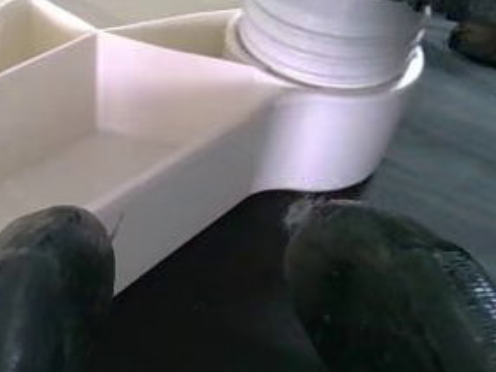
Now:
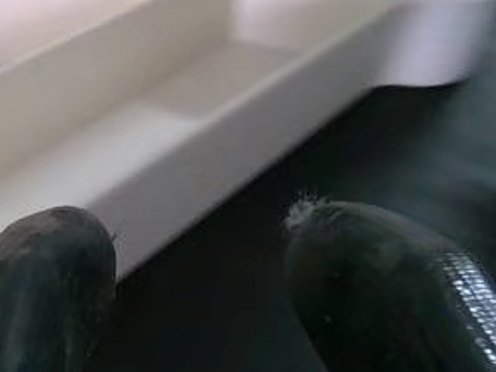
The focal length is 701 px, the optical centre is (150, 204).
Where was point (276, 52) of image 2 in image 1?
[138, 151]
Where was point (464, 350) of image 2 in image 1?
on the gripper
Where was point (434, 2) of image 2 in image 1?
[321, 97]
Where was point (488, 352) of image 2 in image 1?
on the gripper
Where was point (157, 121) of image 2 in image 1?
out of view
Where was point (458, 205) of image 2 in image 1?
hidden
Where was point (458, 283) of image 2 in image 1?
on the gripper
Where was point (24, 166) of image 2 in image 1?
out of view
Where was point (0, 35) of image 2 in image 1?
out of view
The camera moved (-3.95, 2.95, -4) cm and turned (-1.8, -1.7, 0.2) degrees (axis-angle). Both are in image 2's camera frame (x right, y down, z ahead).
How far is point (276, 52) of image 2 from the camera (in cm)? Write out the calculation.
In image 1: (138, 151)
Lens distortion: small
Without the rotation = (138, 151) rotated by (1.8, 1.7, -0.2) degrees = (159, 129)
Parallax in x = 159 - 276 = -117 px
Pixels from centre = 159 - 150 = 9 px
Depth = (focal length * move right - pixels from centre * move ahead) / parallax = (701 * (-3.95) - 9 * (-4)) / (-117) = (-2768.95 - (-36)) / (-117) = -2732.95 / (-117) = 23.4 cm
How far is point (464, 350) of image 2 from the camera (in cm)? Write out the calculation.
In image 1: it moves with the camera, so can't triangulate
Estimated depth ~ 6.2 cm
